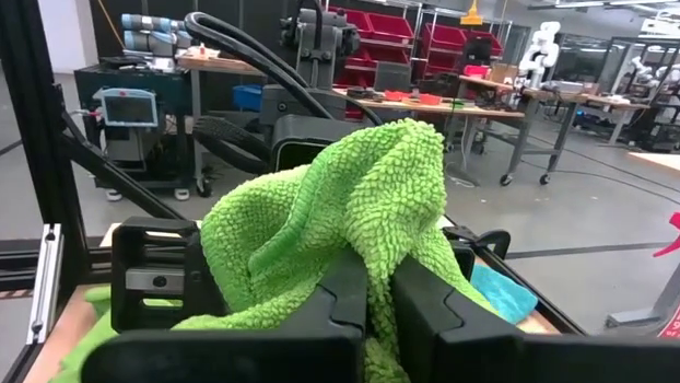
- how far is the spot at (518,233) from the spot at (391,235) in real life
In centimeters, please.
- 279.4 cm.
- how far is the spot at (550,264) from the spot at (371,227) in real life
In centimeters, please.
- 255.8 cm.
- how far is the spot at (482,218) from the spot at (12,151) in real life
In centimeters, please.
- 380.4 cm.
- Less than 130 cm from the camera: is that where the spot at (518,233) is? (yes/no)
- No.
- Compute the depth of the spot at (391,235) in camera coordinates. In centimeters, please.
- 8.8 cm.
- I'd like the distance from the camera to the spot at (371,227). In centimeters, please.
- 8.8 cm.
